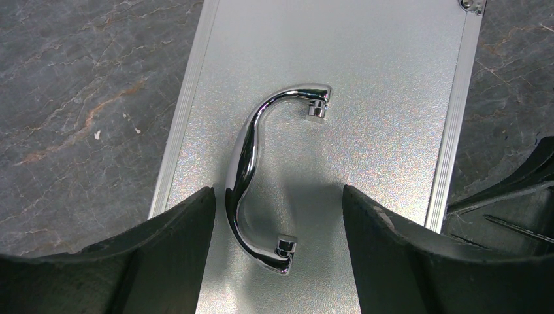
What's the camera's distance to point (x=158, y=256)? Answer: roughly 0.080 meters
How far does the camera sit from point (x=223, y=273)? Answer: roughly 0.152 meters
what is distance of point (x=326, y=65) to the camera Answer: roughly 0.157 meters
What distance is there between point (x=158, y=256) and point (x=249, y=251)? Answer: roughly 0.072 meters
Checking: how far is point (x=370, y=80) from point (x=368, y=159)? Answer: roughly 0.043 meters
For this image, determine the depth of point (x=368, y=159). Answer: roughly 0.153 meters
